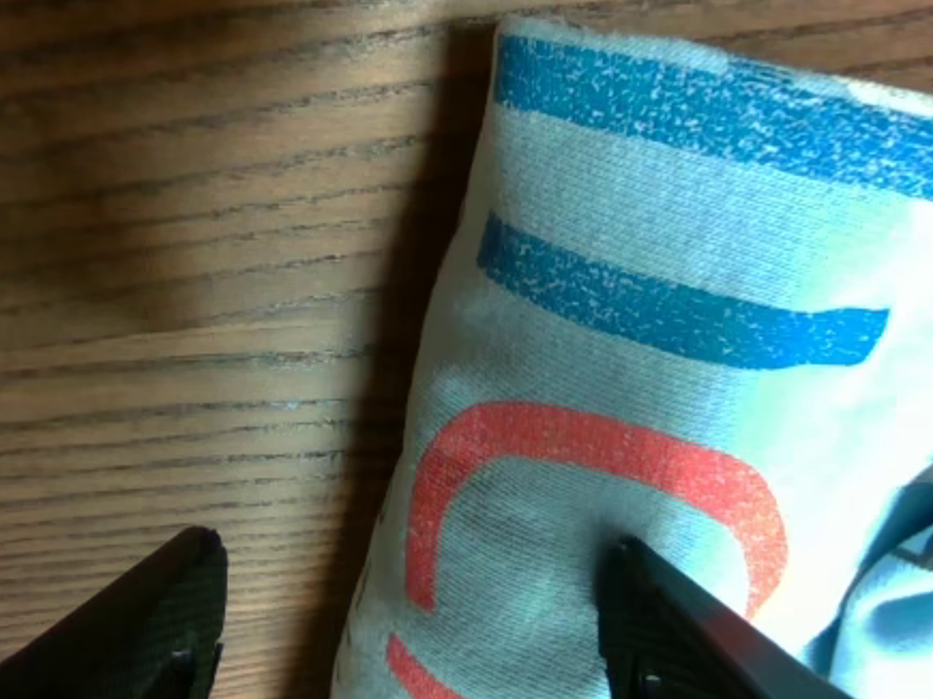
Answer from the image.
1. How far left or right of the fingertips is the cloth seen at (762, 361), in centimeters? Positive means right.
+4.1
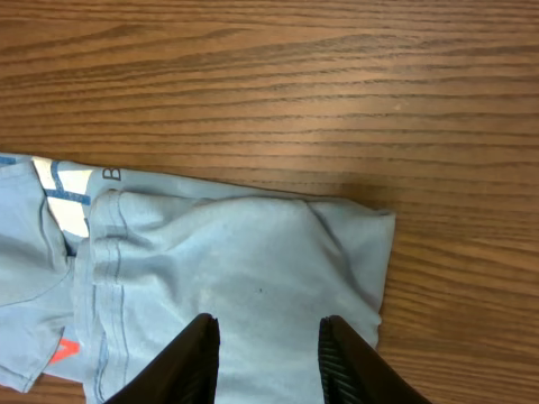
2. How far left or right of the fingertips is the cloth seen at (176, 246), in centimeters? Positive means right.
-6.6
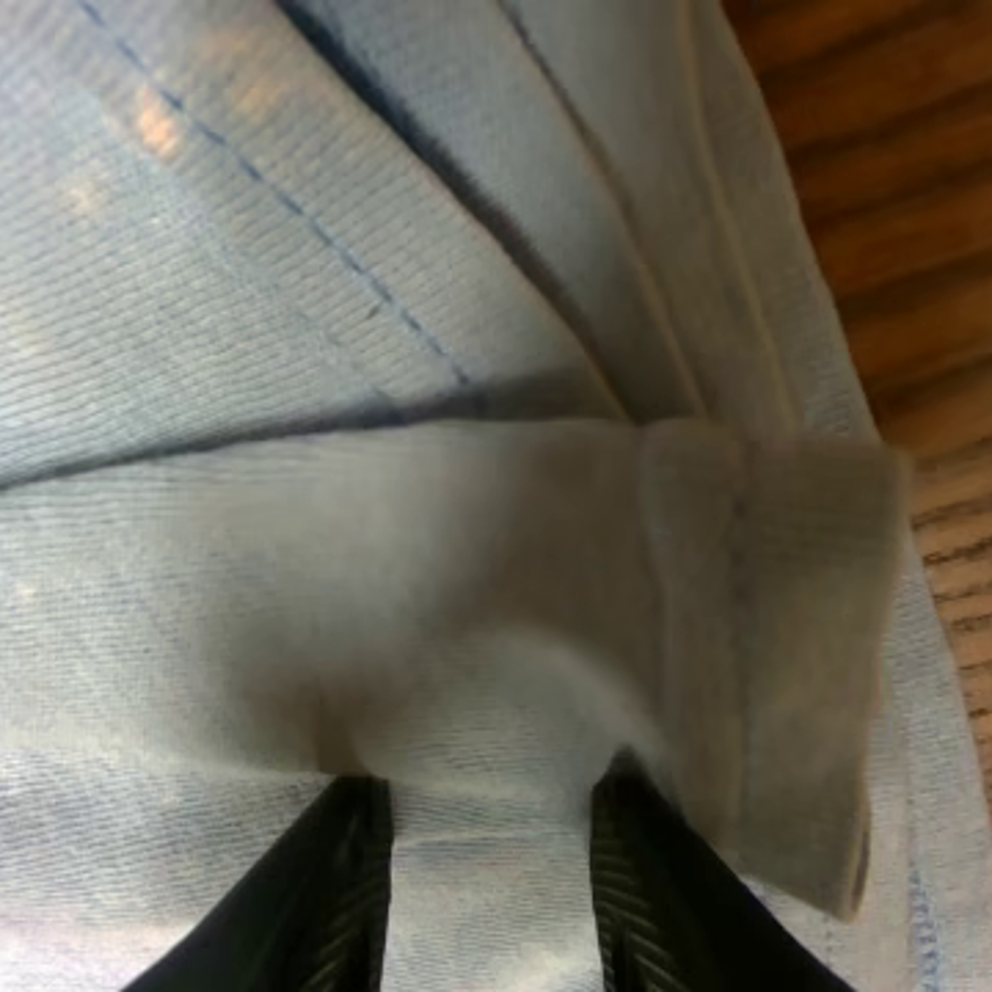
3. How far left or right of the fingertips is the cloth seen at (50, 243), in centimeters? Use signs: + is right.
-3.3
